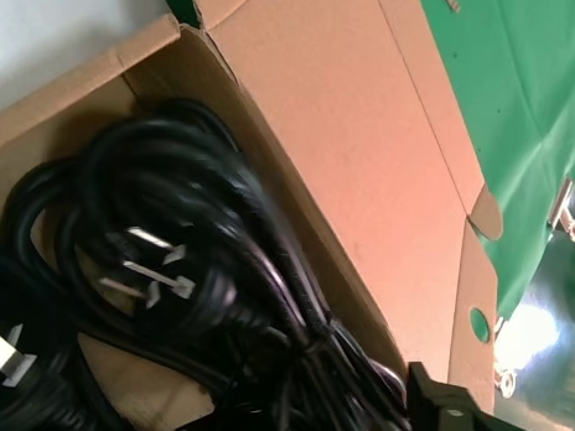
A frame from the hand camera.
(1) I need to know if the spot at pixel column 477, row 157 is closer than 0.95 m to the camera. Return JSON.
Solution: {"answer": true}
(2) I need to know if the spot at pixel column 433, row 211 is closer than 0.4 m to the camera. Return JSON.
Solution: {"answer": true}
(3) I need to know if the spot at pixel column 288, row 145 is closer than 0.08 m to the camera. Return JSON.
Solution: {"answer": false}
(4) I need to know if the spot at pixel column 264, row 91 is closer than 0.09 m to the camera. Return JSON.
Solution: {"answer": false}
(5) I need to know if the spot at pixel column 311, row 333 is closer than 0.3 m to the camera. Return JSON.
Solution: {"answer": true}
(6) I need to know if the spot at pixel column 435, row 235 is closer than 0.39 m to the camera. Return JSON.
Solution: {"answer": true}
